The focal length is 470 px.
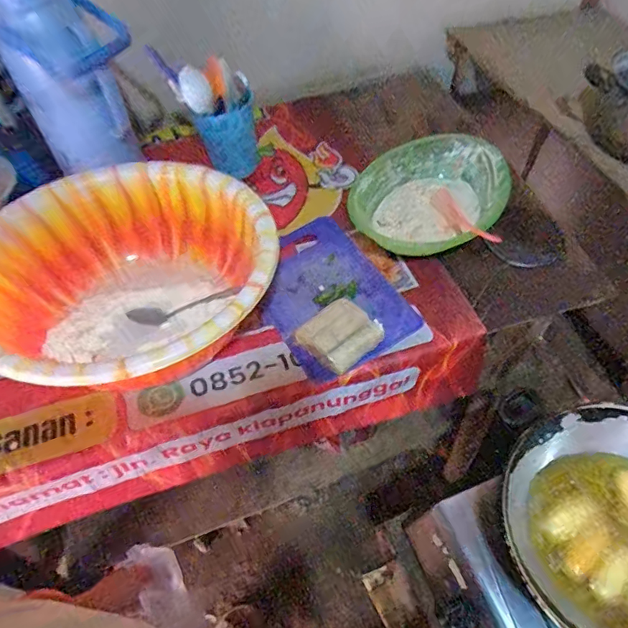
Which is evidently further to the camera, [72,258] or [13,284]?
[72,258]

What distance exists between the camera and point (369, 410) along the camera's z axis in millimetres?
729

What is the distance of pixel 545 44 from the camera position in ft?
3.912

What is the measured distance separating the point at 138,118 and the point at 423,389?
2.418ft

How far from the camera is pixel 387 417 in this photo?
2.439ft

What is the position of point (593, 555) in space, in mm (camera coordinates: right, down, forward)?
(351, 303, 555)

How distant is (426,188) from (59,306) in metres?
0.626

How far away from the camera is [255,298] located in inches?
21.64

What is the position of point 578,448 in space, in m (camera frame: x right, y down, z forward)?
(0.364, 0.185, 0.618)

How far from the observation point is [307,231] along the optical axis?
0.845 meters

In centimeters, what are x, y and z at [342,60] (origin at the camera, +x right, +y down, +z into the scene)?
(6.6, -55.5, 108.3)

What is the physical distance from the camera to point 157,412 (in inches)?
24.18

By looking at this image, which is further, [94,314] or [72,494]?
[94,314]

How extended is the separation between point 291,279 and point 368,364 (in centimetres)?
19.2

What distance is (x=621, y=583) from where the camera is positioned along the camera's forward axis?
20.95 inches

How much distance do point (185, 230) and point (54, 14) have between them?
1.016 ft

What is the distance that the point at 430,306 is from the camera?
72.2cm

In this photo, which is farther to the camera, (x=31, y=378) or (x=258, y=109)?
(x=258, y=109)

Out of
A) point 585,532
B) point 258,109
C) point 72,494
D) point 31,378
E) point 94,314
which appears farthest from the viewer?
point 258,109

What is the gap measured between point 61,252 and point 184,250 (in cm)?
17.9

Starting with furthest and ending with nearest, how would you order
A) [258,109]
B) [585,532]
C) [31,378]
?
[258,109] → [585,532] → [31,378]

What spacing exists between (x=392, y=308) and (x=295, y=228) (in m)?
0.249

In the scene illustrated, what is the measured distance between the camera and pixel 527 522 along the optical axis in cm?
57.9
